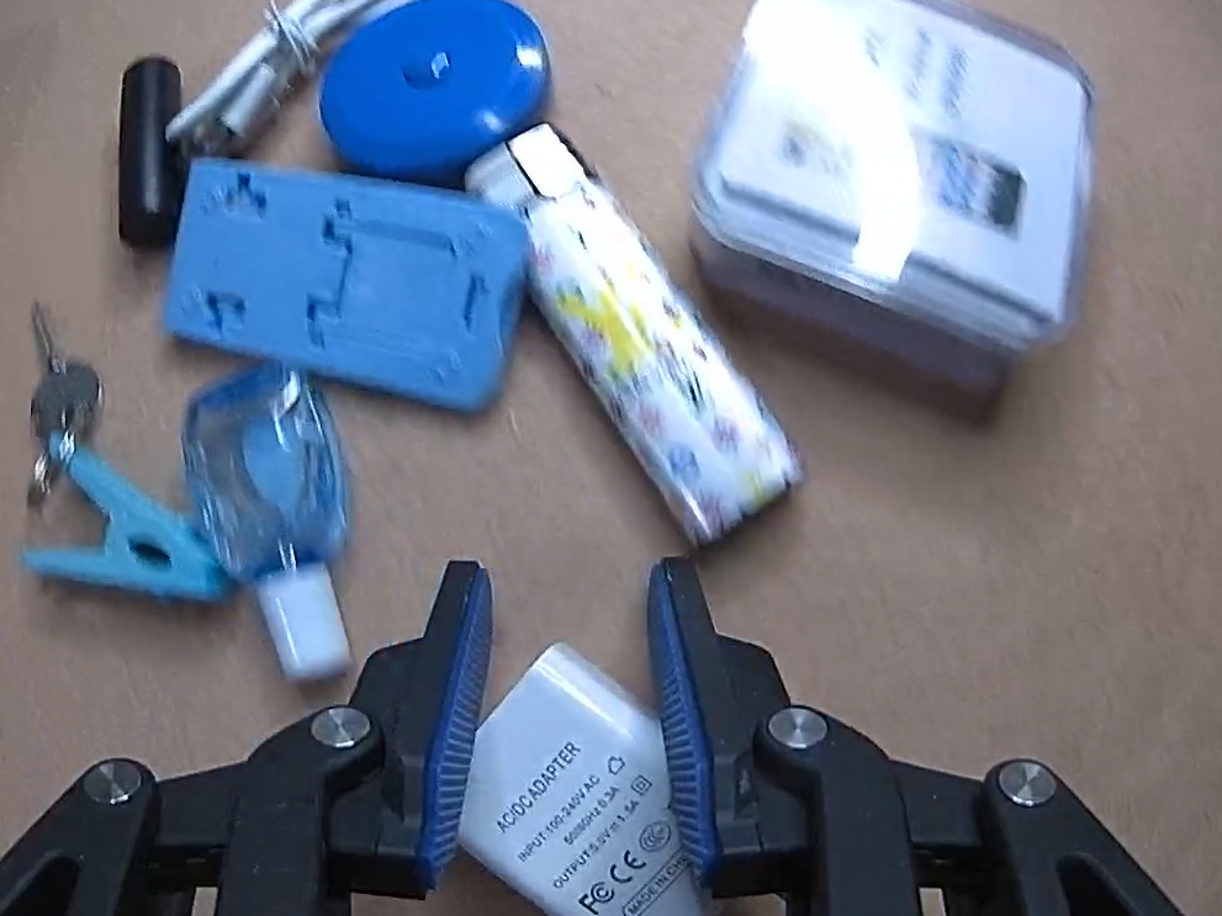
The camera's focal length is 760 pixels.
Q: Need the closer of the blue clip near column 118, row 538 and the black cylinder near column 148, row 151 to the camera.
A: the blue clip
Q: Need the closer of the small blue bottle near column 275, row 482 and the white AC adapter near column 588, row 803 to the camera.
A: the white AC adapter
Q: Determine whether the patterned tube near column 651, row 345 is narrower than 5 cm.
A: yes
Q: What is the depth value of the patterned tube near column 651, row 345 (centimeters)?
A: approximately 12.9 cm
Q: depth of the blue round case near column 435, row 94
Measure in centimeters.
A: approximately 14.7 cm
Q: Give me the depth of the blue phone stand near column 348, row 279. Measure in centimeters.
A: approximately 14.0 cm
